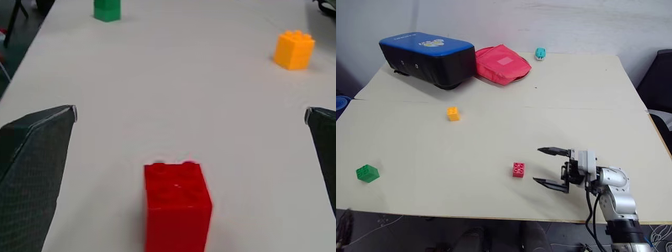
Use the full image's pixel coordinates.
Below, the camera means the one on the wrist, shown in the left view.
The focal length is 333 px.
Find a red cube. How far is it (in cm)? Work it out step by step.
Pixel: (177, 210)
Opposite edges: (145, 211), (211, 211)
Size in pixels = 211 - 145 = 66 px
True size ≈ 3.2 cm
Depth = focal length * true size / size in pixels = 333 * 3.2 / 66 = 16.1 cm
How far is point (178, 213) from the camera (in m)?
0.158
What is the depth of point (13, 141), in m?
0.070
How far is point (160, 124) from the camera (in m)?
0.282
